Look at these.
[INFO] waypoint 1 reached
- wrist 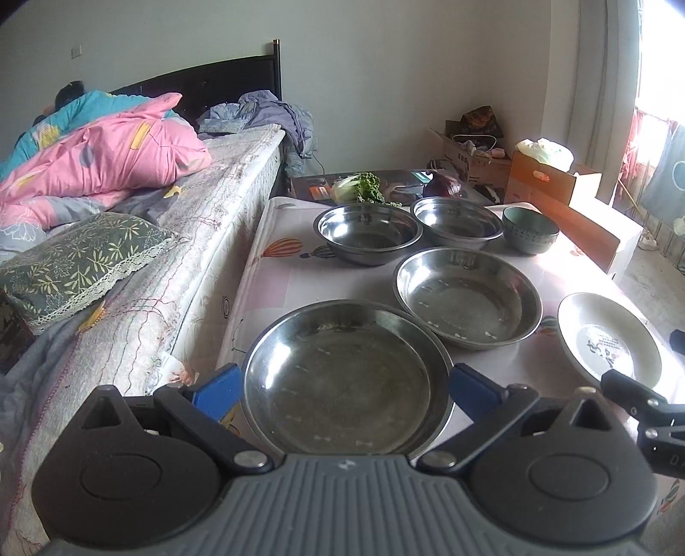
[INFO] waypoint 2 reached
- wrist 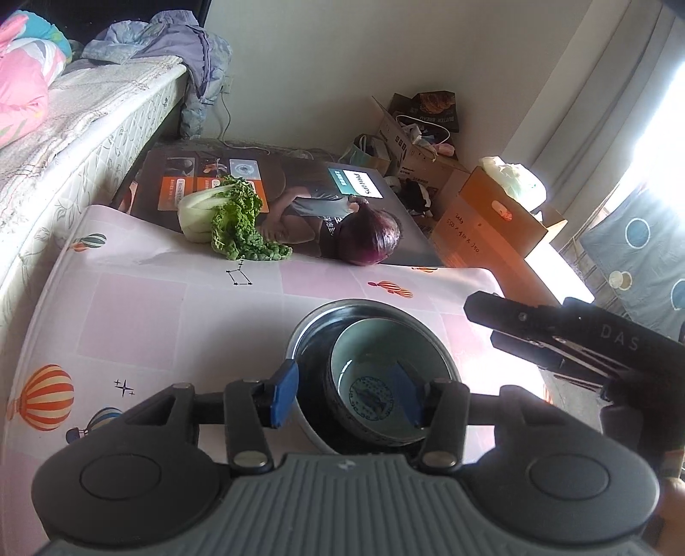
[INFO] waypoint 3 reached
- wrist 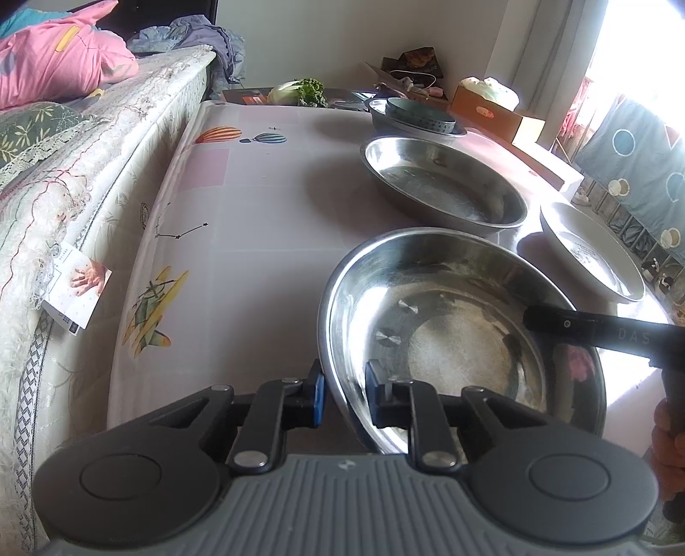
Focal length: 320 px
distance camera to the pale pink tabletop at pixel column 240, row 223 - 0.25 m
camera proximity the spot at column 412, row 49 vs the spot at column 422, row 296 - the spot at column 422, row 296
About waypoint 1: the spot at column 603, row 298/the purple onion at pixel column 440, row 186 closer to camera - the spot at column 603, row 298
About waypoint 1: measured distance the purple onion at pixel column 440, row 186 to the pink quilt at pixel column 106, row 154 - 0.81 m
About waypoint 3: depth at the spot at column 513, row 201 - 0.32 m
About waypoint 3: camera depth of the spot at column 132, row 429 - 0.06 m
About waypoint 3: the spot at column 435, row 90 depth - 1.39 m
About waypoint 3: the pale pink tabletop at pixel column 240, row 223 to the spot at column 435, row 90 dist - 1.62 m
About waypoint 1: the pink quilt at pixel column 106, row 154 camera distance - 0.54 m
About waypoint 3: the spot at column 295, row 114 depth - 0.47 m
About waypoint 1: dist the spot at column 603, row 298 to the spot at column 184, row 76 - 2.10 m
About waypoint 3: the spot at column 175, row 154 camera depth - 0.36 m
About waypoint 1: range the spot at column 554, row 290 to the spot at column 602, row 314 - 0.09 m
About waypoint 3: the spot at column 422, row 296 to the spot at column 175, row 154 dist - 0.37 m
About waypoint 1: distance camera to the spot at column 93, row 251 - 0.34 m
